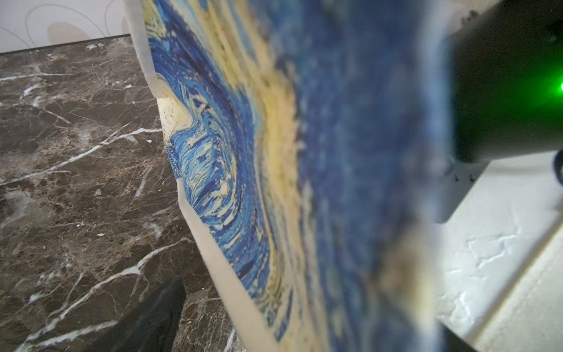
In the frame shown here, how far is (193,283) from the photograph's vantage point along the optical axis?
0.215 m

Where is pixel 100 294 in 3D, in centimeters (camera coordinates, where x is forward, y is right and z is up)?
(20.2, -18.4, -11.4)

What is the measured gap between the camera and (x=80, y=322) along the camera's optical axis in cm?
19.2

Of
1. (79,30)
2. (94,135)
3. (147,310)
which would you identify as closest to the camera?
(147,310)

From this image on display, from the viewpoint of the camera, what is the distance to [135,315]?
0.225ft

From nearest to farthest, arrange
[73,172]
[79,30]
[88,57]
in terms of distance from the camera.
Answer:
[73,172] < [88,57] < [79,30]

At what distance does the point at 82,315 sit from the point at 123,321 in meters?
0.207

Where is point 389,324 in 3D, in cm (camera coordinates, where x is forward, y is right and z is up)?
(8.4, 4.7, -6.0)

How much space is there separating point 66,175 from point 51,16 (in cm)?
27.9

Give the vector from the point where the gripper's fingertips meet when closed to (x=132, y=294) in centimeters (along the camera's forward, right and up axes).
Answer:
(10.9, -15.3, -6.6)

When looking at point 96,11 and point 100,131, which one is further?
point 96,11

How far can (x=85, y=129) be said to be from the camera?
271 mm

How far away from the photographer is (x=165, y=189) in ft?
0.826

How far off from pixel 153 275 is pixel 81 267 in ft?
0.244

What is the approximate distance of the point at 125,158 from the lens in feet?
0.857

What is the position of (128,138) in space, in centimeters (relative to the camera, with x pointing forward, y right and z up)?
(27.3, -20.8, 4.9)

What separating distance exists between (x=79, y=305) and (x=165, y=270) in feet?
0.268

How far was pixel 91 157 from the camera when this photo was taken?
257 mm

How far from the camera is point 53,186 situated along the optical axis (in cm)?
23.7

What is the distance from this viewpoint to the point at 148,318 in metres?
0.069

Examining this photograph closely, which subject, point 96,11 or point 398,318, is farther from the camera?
point 96,11

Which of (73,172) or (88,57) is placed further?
(88,57)

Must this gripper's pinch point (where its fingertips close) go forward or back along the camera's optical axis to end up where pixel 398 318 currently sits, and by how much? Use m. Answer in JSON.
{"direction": "back", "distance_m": 0.018}

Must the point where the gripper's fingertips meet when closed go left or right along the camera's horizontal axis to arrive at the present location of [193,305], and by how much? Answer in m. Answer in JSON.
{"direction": "left", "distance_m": 0.090}

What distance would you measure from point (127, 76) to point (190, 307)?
0.333 m

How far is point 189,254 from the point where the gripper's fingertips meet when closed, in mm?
169

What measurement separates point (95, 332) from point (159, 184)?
148 millimetres
